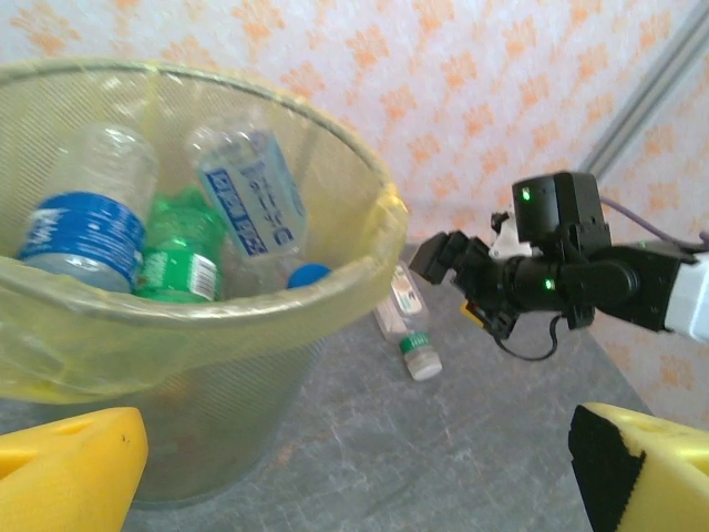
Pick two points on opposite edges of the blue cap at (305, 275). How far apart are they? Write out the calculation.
True size ≈ 2.4 cm
Endpoints: (287, 284), (324, 266)
Size in pixels = sqrt((324 - 287)^2 + (284 - 266)^2) = 41 px
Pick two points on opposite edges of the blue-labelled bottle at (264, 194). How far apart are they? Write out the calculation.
True size ≈ 6.0 cm
Endpoints: (222, 215), (293, 180)
Size in pixels = sqrt((293 - 222)^2 + (215 - 180)^2) = 79 px
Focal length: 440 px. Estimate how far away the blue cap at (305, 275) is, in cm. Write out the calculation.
Distance from the camera = focal length * true size / size in pixels = 440 * 2.4 / 41 = 25.8 cm
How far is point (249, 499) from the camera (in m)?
0.393
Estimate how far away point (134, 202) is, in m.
0.281
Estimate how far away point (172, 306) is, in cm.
17.5
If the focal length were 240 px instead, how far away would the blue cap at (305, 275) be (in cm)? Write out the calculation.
Distance from the camera = focal length * true size / size in pixels = 240 * 2.4 / 41 = 14.0 cm
